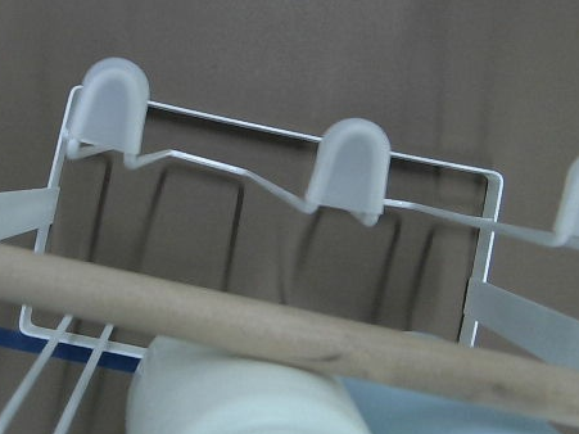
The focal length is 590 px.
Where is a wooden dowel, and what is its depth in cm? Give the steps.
Pixel: (245, 326)
Endpoints: (245, 355), (256, 301)
Size in the image = sqrt((256 - 245)^2 + (355 - 301)^2) = 55 px
Actual size: about 1.3 cm
Distance = focal length * actual size / size in the image = 590 * 1.3 / 55 = 13.9 cm
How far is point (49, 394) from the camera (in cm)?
31.7
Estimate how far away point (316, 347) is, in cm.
14.3
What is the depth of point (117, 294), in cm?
14.6
